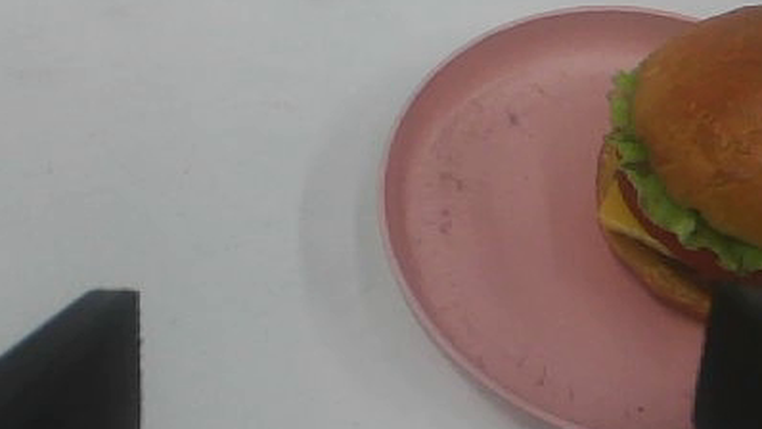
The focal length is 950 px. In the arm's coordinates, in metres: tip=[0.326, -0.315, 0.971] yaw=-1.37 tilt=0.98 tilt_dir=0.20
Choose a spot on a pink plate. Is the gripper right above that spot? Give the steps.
Pink plate: pixel (512, 278)
Spot straight below the gripper: below the picture
Offset right in the picture: about 0.041 m
Offset up in the picture: about 0.118 m
Picture right, in the arm's axes = (cos(yaw), sin(yaw)) = (cos(-1.37), sin(-1.37)) = (0.199, -0.980)
Picture up, in the arm's axes = (-sin(yaw), cos(yaw)) = (0.980, 0.199)
Move = offset right * picture right + offset up * picture up = 0.041 * (0.199, -0.980) + 0.118 * (0.980, 0.199) = (0.124, -0.017) m
New position = tip + move = (0.326, -0.315) + (0.124, -0.017) = (0.450, -0.332) m
Distance to move = sqrt(0.124^2 + (-0.017)^2) = 0.125 m
Lined up (within 0.02 m)? 0.125 >= 0.02, so no
